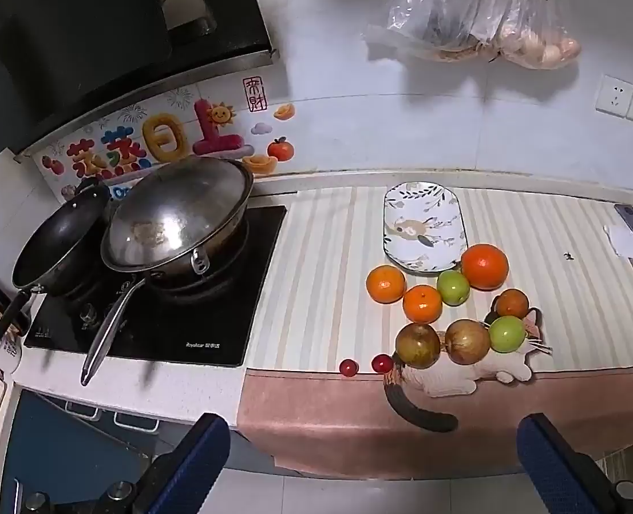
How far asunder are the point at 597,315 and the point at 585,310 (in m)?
0.03

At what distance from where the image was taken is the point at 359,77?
25.08 inches

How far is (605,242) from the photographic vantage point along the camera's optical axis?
0.59 m

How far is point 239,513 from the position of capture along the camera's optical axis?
99.3cm

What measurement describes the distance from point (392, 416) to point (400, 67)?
62.5 centimetres

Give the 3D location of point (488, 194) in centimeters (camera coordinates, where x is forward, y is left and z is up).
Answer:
(74.4, -39.3, 16.0)

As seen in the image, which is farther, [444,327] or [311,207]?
[311,207]

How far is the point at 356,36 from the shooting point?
57.5cm

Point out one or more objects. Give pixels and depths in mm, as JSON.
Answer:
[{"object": "striped cloth", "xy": [312, 280], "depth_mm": 645}, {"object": "empty plate", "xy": [424, 228], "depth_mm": 682}, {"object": "counter", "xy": [570, 280], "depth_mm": 541}]

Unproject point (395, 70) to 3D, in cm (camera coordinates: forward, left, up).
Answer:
(61.3, -13.8, 37.5)

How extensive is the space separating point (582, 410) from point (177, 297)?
0.74 m

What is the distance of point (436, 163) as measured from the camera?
2.484 feet

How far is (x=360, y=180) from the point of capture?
31.93 inches

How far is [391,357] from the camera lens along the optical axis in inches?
19.96

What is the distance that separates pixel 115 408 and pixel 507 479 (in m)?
1.20

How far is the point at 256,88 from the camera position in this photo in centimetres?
67.9

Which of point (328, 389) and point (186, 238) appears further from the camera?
point (186, 238)
